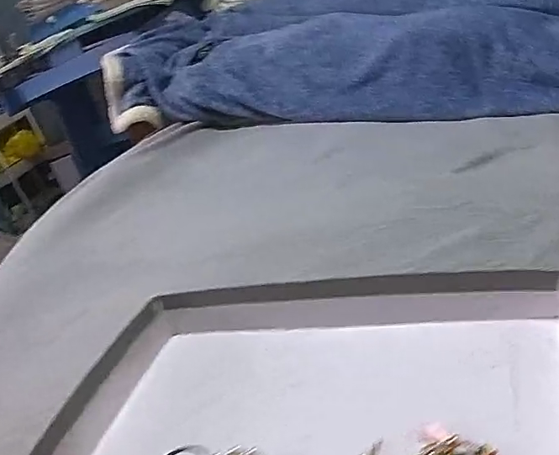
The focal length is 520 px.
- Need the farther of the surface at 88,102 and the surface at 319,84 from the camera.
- The surface at 88,102.
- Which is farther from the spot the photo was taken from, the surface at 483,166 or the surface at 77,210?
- The surface at 77,210.
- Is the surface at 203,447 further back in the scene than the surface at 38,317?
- Nope.
